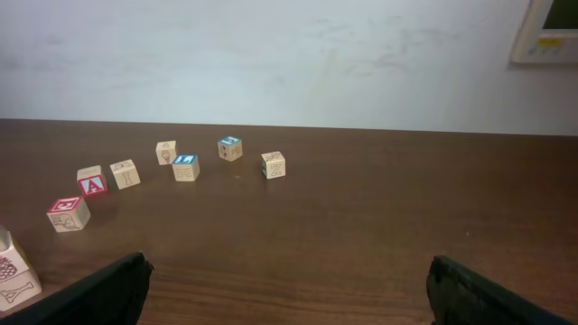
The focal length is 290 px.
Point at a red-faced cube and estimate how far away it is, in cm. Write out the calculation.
Position in the image: (91, 180)
Edge pixels: (88, 168), (94, 193)
Size in the image = √((94 − 88)² + (193 − 168)²) = 26 px
Actual size ≈ 3.8 cm
Depth = focal length × actual size ÷ size in the image = 290 × 3.8 ÷ 26 = 42.4 cm
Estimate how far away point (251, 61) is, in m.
0.572
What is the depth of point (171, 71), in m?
0.596
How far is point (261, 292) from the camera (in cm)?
28.2
